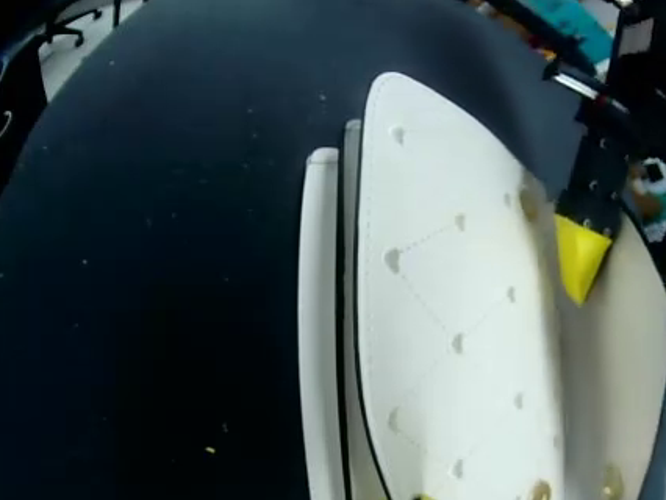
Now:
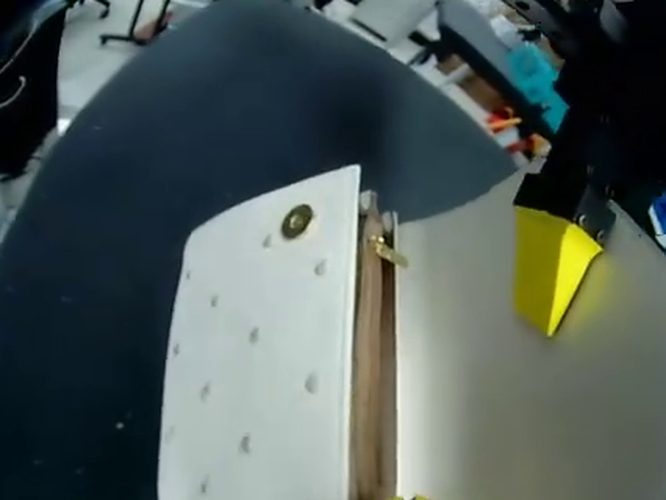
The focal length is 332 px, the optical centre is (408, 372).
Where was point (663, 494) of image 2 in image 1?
moved
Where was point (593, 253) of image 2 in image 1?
moved
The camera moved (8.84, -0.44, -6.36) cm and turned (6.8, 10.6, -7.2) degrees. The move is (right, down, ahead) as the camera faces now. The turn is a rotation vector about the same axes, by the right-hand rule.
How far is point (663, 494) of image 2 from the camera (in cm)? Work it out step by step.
Match in image 1: it moved, so can't triangulate
Depth by eye ≈ 7.0 cm
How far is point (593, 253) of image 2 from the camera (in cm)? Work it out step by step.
Match in image 1: it moved, so can't triangulate
Depth by eye ≈ 9.1 cm
